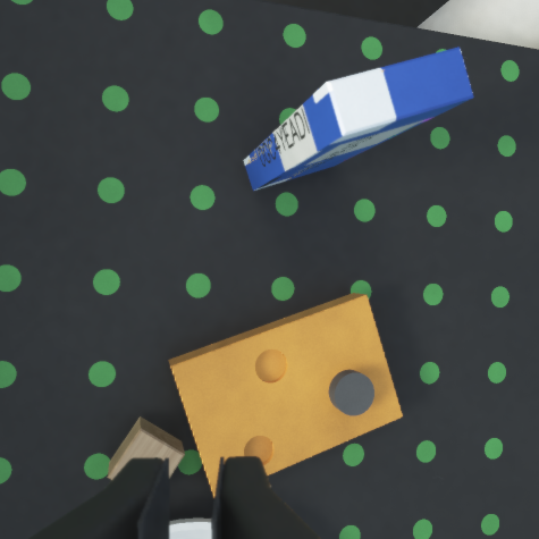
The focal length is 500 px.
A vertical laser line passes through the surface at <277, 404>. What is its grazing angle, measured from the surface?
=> 90°.
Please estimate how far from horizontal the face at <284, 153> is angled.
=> 90°.
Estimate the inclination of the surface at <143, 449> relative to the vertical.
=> 90°.
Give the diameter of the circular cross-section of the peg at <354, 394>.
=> 2 centimeters.
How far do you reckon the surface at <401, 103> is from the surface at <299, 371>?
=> 14 centimeters.
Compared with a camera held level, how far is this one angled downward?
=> 75°.
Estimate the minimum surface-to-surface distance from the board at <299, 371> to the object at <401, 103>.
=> 7 centimeters.
